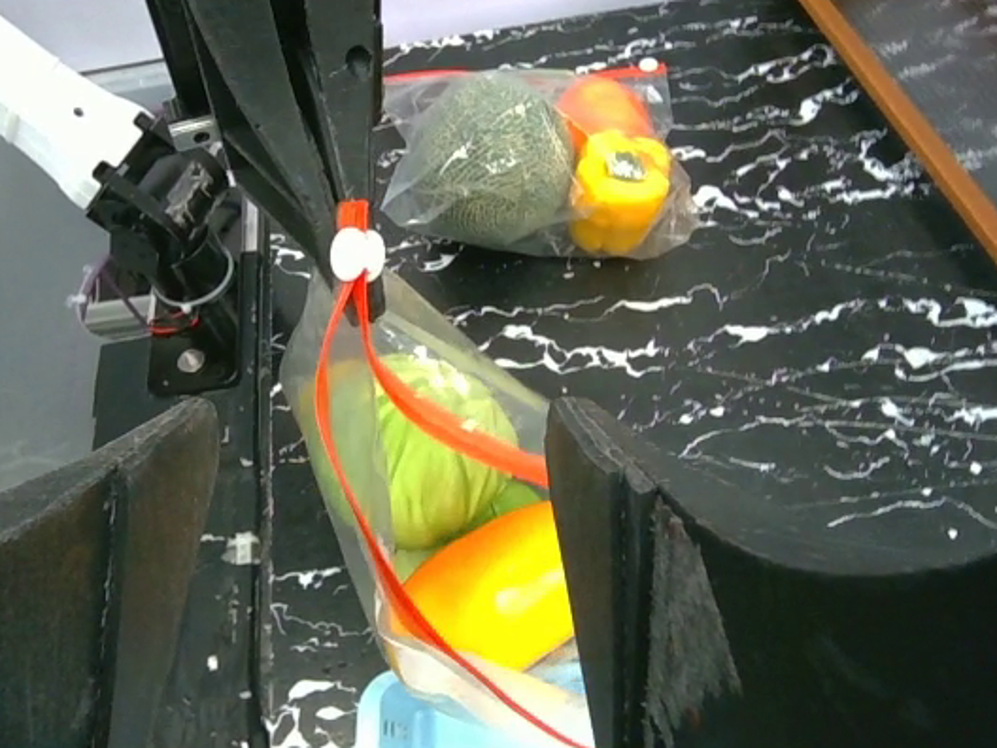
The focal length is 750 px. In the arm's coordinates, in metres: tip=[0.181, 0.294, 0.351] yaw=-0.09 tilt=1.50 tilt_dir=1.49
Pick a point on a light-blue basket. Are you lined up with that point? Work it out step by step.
Light-blue basket: at (406, 735)
Going straight down, the gripper lands at: (465, 692)
Offset right in the picture ≈ -0.030 m
Offset up in the picture ≈ -0.026 m
Picture right, in the arm's axes = (cos(yaw), sin(yaw)) = (cos(-0.09), sin(-0.09)) = (0.996, -0.090)
Picture up, in the arm's axes = (-sin(yaw), cos(yaw)) = (0.090, 0.996)
Move = offset right × picture right + offset up × picture up = -0.030 × (0.996, -0.090) + (-0.026) × (0.090, 0.996) = (-0.032, -0.023) m
Goal = tip + move = (0.181, 0.294) + (-0.032, -0.023) = (0.149, 0.271) m
Length of the move = √((-0.032)² + (-0.023)²) = 0.039 m
Lined up (within 0.02 m)? 0.039 ≥ 0.02, so no
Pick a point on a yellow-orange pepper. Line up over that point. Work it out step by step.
Yellow-orange pepper: at (620, 191)
Going straight down, the gripper lands at: (465, 692)
Offset right in the picture ≈ 0.123 m
Offset up in the picture ≈ 0.290 m
Picture right, in the arm's axes = (cos(yaw), sin(yaw)) = (cos(-0.09), sin(-0.09)) = (0.996, -0.090)
Picture up, in the arm's axes = (-sin(yaw), cos(yaw)) = (0.090, 0.996)
Move = offset right × picture right + offset up × picture up = 0.123 × (0.996, -0.090) + 0.290 × (0.090, 0.996) = (0.149, 0.278) m
Goal = tip + move = (0.181, 0.294) + (0.149, 0.278) = (0.330, 0.572) m
Length of the move = √(0.149² + 0.278²) = 0.315 m
Lined up already (within 0.02 m)? 0.315 ≥ 0.02, so no
